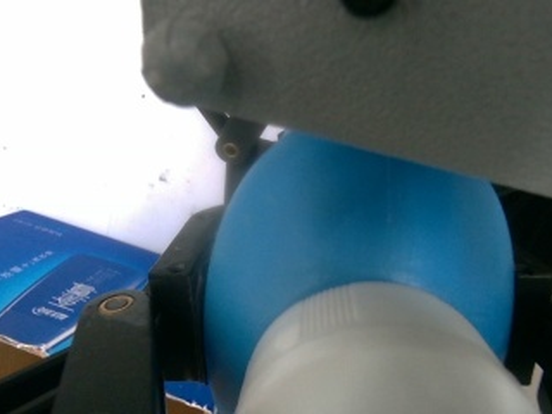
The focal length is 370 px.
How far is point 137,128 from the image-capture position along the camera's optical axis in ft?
1.145

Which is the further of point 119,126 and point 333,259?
point 119,126

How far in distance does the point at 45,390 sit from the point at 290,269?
4.6 cm

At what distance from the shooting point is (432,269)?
64 millimetres

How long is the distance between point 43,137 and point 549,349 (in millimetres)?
410

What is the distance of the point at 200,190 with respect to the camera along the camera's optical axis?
1.173ft

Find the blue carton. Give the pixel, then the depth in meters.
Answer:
(23, 276), 0.284 meters

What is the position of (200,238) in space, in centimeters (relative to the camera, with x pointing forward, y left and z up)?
(9.2, 1.8, -0.8)

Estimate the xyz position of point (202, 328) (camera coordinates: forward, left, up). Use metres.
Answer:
(0.079, 0.015, -0.026)

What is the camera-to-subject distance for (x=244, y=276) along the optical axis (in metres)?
0.071

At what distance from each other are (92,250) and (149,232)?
5.3cm

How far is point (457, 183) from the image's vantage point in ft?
0.228

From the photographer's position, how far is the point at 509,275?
0.234ft

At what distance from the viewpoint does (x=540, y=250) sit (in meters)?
0.443

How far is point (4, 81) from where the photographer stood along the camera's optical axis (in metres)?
0.351

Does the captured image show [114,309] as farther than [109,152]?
No

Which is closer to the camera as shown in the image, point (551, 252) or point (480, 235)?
point (480, 235)

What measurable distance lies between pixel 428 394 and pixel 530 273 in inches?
1.84
